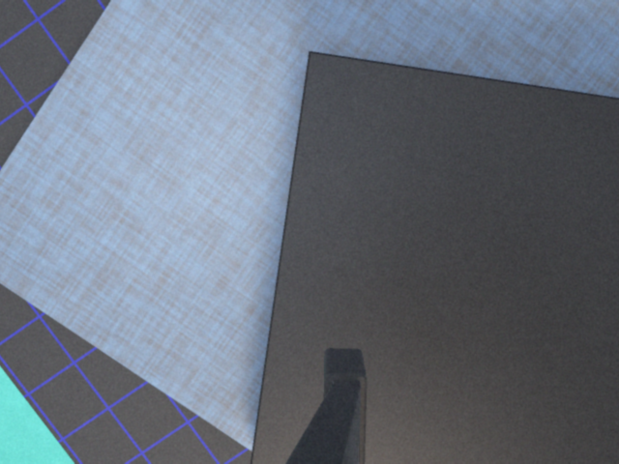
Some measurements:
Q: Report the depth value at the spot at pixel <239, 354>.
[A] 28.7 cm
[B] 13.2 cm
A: A
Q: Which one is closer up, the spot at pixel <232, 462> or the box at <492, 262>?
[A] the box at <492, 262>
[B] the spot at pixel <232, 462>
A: A
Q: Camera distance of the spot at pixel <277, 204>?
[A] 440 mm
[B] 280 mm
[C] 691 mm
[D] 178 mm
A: B
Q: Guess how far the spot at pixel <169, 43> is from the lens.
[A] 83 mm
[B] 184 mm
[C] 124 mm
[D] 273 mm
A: D
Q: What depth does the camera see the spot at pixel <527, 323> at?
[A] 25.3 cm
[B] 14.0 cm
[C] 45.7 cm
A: A
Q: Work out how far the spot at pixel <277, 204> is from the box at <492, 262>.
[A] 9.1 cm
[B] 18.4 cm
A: A
